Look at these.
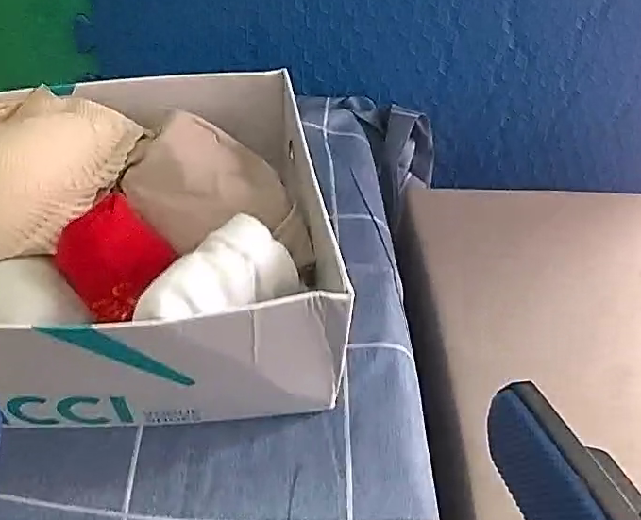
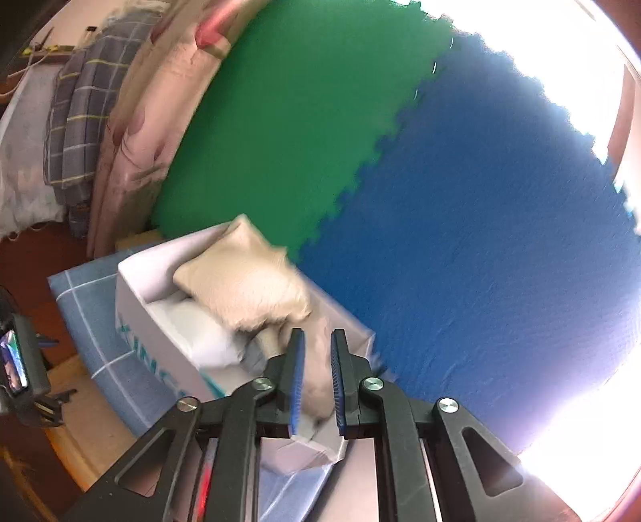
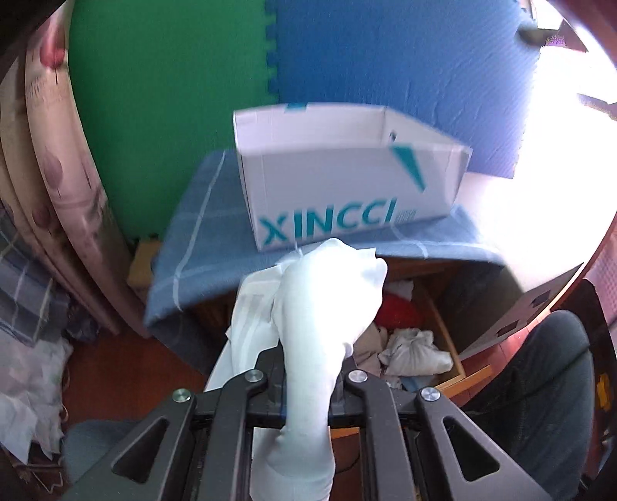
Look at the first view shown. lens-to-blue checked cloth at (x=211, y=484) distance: 31.9 centimetres
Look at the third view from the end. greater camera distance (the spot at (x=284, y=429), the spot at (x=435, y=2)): the spot at (x=435, y=2)
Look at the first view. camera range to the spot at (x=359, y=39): 59.4 centimetres
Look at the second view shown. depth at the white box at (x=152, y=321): 18.4 centimetres
